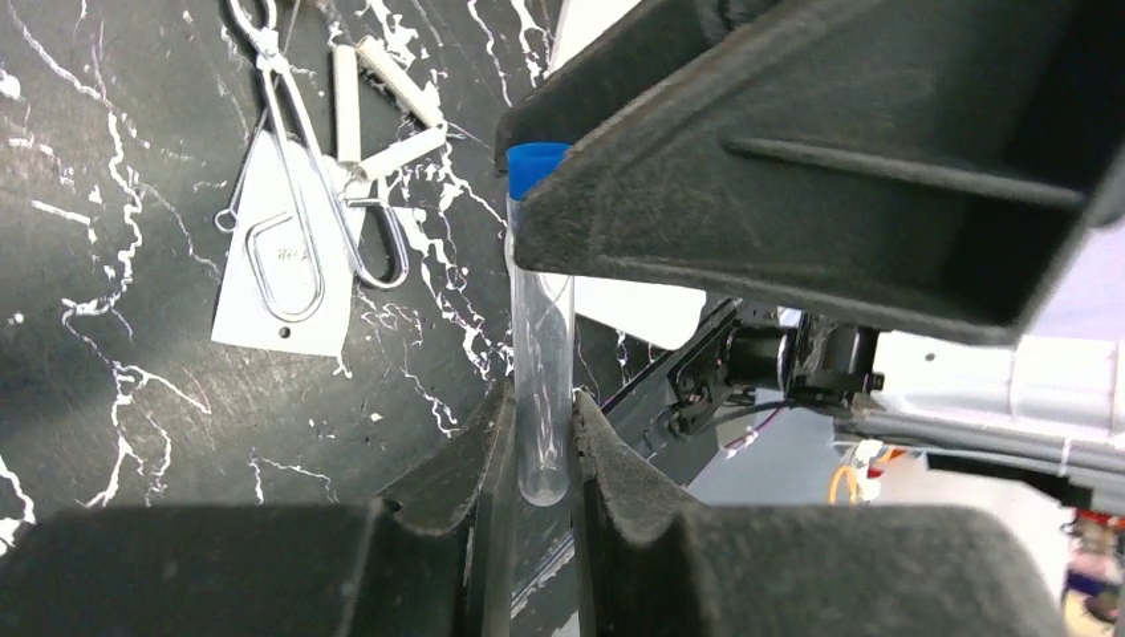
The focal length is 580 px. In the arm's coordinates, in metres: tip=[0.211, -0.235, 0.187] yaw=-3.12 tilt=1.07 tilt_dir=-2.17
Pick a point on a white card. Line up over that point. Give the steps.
White card: at (247, 328)
Going straight down, the gripper lands at: (279, 339)
Offset right in the picture: about -0.014 m
Offset up in the picture: about 0.006 m
Picture right, in the arm's axes = (cos(yaw), sin(yaw)) = (cos(-3.12), sin(-3.12)) = (-1.000, -0.022)
Picture up, in the arm's axes = (-sin(yaw), cos(yaw)) = (0.022, -1.000)
Move = offset right * picture right + offset up * picture up = -0.014 * (-1.000, -0.022) + 0.006 * (0.022, -1.000) = (0.014, -0.006) m
New position = tip + move = (0.211, -0.235) + (0.014, -0.006) = (0.225, -0.241) m
Length of the move = sqrt(0.014^2 + (-0.006)^2) = 0.015 m
Lined up before the move (within 0.02 m)? 0.015 < 0.02, so yes
